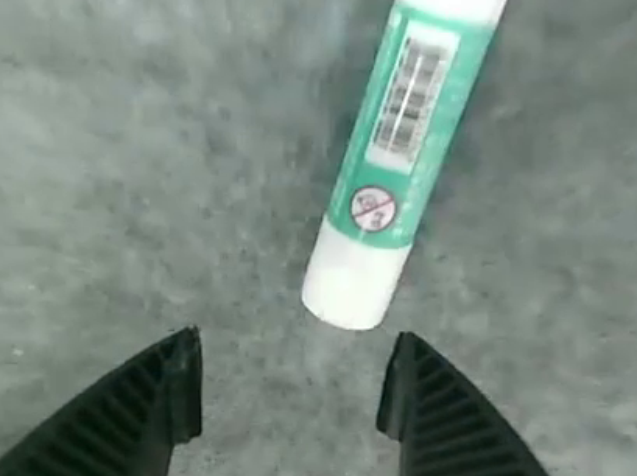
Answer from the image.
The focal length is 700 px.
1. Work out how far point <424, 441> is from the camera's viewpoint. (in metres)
0.104 m
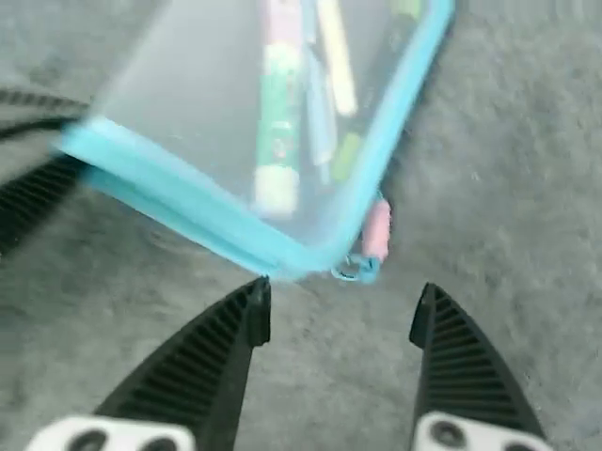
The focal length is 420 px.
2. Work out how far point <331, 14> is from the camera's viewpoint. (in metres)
0.249 m
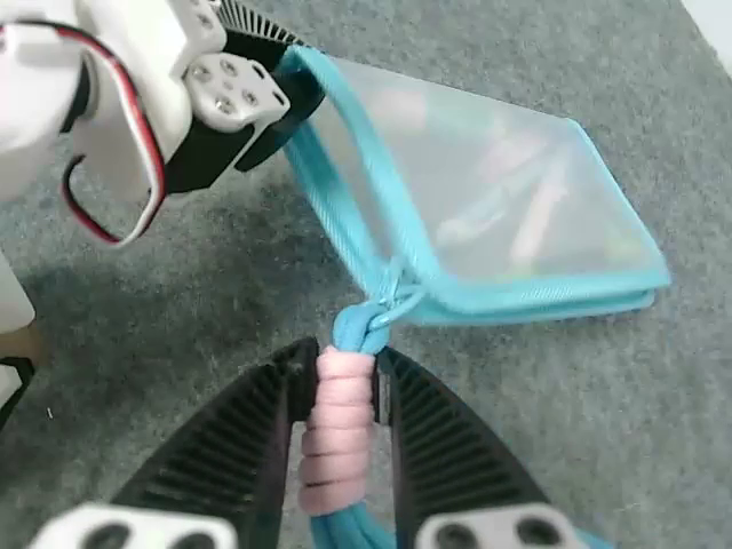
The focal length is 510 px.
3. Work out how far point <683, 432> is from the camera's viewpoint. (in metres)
0.312 m
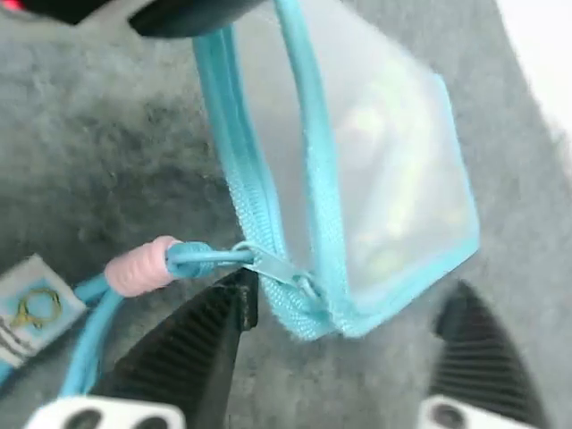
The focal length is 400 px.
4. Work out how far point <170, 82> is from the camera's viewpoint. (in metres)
0.203 m
